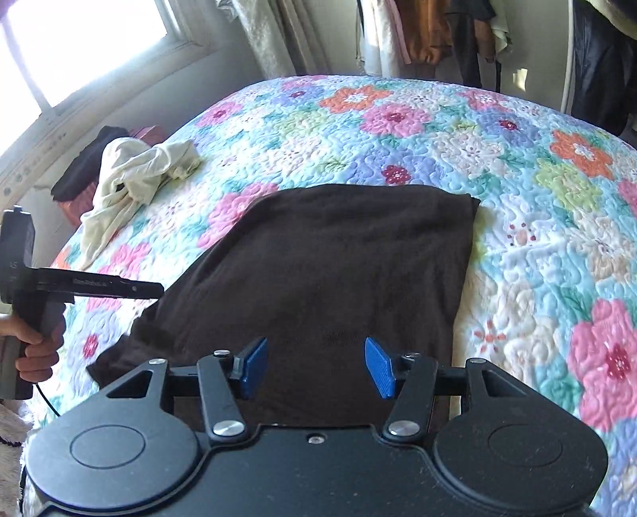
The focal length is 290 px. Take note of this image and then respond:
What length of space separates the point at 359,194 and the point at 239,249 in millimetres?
190

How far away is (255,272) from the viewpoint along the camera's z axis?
0.377 m

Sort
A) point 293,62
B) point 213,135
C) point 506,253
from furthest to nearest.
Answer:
point 293,62 → point 213,135 → point 506,253

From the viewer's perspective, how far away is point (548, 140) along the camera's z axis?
435 mm

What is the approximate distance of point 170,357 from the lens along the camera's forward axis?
0.342 metres

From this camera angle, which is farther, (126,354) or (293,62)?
(293,62)

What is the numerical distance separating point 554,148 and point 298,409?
658 millimetres

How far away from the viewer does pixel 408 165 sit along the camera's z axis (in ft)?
1.495

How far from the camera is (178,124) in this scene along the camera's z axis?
1.100 m

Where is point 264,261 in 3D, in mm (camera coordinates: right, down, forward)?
(-66, -19, 383)

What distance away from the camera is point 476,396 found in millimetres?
65

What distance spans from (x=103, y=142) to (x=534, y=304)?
112.6cm

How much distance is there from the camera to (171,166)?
0.596 meters

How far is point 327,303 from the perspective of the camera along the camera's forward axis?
0.332 m

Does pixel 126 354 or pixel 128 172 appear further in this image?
pixel 128 172

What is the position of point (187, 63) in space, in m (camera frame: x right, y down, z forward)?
(-0.592, -0.987, 1.016)

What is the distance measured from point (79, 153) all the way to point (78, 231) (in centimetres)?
38.6

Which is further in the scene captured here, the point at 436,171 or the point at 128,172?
the point at 128,172

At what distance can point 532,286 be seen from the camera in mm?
290

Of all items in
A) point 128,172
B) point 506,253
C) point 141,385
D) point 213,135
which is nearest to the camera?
point 141,385

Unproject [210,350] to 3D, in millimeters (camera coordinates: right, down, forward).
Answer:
(-127, 90, 336)

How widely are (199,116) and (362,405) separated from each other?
1012 millimetres

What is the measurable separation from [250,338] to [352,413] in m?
0.144
